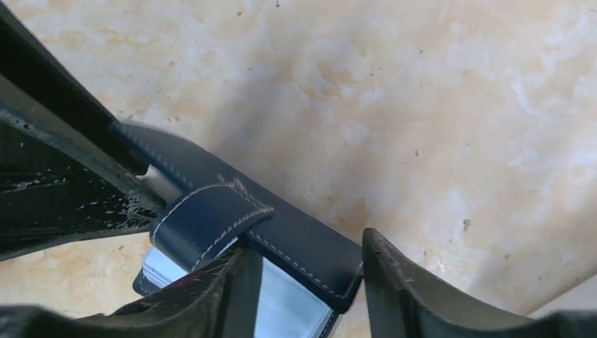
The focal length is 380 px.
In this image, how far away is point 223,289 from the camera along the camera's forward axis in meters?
0.090

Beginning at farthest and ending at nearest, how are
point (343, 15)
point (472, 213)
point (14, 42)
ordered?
1. point (343, 15)
2. point (472, 213)
3. point (14, 42)

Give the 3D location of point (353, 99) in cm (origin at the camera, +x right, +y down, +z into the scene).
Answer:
(3.0, -3.7, 20.1)

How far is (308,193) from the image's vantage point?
20.0 cm

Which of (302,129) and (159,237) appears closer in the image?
(159,237)

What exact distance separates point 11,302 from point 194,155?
0.162 metres

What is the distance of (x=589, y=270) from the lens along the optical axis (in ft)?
0.573

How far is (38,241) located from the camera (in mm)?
116

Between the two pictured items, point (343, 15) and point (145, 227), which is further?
point (343, 15)

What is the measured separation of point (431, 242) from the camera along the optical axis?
18.8 cm

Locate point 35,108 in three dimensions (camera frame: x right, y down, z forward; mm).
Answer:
(-66, -15, 99)

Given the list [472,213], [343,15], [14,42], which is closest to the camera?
[14,42]

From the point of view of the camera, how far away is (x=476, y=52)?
0.193 meters

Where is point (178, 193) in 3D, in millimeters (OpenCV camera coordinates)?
(-41, 9, 131)

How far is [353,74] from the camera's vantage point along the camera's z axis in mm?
203

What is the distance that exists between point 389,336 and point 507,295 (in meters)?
0.121

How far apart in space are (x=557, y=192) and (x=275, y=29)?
0.566ft

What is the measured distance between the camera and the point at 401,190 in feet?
0.632

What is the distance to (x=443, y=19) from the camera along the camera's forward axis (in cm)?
19.8

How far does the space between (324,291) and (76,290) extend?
6.56 inches

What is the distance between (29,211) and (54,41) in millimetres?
164

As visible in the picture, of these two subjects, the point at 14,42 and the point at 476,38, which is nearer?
the point at 14,42

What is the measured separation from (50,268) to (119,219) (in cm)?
13.0
